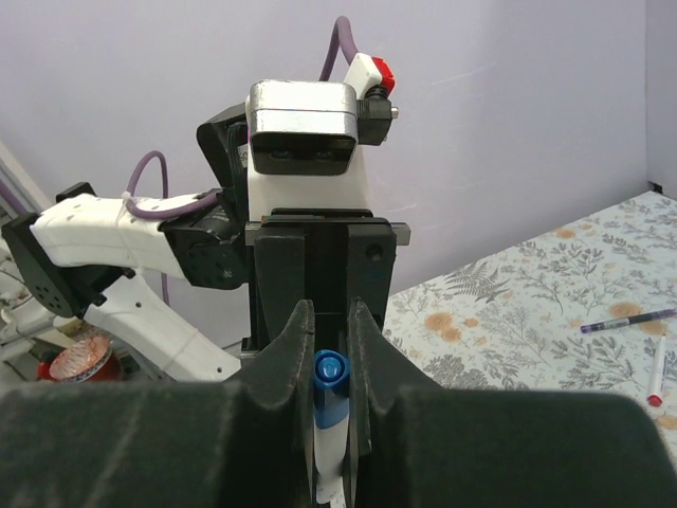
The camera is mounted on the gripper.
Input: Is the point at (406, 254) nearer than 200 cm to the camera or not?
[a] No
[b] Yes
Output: [b] Yes
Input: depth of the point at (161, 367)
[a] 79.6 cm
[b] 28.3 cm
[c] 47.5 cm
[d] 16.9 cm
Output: [c] 47.5 cm
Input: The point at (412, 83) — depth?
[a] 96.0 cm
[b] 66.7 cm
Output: [b] 66.7 cm
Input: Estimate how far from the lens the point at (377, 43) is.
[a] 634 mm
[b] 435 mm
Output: [a] 634 mm
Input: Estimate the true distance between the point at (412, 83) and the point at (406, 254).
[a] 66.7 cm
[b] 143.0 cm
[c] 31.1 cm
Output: [c] 31.1 cm
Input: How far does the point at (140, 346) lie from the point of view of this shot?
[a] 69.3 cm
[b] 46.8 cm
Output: [b] 46.8 cm
